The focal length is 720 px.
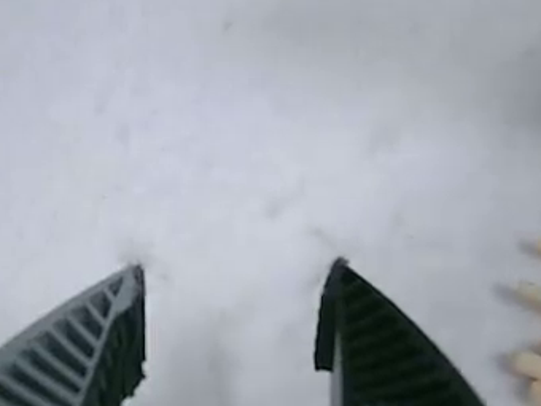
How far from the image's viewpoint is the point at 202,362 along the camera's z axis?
200 mm

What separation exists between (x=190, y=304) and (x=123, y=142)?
7.2 cm

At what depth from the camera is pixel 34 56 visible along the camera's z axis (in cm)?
29.6

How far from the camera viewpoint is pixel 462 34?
235 millimetres

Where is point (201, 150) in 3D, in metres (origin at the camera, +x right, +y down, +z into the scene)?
(-0.023, -0.018, 0.241)

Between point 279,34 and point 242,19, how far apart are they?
19mm

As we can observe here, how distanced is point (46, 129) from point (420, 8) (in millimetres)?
144

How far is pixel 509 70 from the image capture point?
0.222m

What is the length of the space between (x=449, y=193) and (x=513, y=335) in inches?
1.67

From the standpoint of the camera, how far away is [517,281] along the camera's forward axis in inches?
7.42

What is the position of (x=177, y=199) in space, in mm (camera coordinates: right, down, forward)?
(-30, -1, 233)

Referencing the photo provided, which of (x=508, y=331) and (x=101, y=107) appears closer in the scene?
(x=508, y=331)

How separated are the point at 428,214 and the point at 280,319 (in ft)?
0.163

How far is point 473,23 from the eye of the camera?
0.775 feet

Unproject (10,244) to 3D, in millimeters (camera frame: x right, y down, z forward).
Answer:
(-90, 15, 243)

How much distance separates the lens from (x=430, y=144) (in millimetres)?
217

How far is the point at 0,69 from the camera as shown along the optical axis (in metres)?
0.298

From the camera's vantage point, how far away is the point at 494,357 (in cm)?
18.0

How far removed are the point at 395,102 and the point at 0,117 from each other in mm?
157
